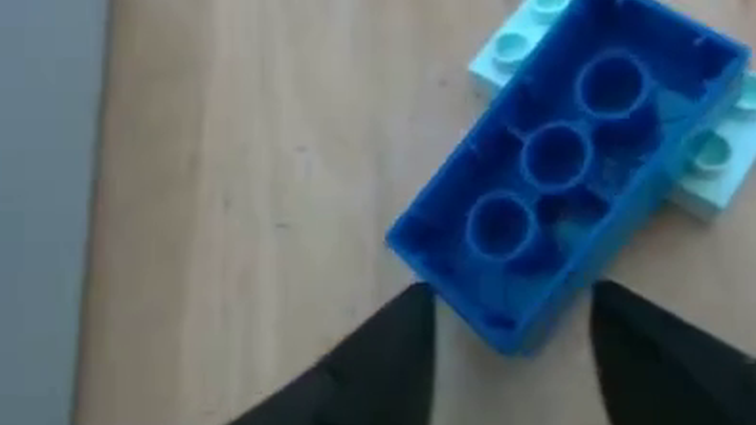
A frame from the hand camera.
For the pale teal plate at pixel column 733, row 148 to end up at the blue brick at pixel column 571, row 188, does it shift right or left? Left.
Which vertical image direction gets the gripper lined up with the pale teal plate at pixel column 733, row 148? Up.
